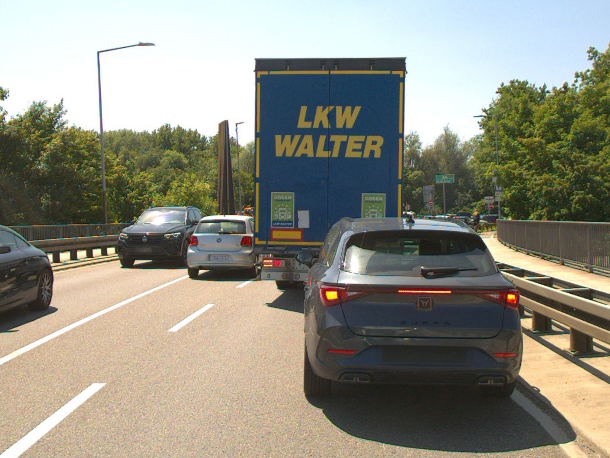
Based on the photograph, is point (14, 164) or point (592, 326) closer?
point (592, 326)

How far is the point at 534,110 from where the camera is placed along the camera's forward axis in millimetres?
59346

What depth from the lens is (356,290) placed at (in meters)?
5.47

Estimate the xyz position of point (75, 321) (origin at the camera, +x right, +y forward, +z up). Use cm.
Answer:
(-319, 1034, -123)

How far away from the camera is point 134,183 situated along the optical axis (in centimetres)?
4806

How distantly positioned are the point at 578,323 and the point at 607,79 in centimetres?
6320

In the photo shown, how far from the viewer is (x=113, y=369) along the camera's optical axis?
24.1 feet

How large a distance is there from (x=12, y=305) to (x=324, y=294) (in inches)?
244

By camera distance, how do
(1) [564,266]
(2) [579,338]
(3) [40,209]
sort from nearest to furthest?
(2) [579,338]
(1) [564,266]
(3) [40,209]

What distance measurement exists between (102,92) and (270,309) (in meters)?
24.2

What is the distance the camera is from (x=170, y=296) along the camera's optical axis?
13.8 meters

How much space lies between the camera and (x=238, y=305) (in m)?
12.4

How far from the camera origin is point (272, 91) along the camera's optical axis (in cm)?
1272

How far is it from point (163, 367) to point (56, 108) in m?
32.3

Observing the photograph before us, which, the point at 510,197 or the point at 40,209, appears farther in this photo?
the point at 510,197

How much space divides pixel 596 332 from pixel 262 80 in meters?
7.85

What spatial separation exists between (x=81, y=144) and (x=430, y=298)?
33.2m

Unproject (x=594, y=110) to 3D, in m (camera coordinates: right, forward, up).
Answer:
(19.98, 51.68, 7.81)

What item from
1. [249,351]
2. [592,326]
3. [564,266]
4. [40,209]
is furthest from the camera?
[40,209]

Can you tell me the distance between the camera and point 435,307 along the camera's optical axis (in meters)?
5.30

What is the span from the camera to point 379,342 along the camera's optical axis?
5299 mm

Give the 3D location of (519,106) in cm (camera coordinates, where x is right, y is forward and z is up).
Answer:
(1887, 6566, 1021)

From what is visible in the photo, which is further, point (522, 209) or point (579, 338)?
point (522, 209)
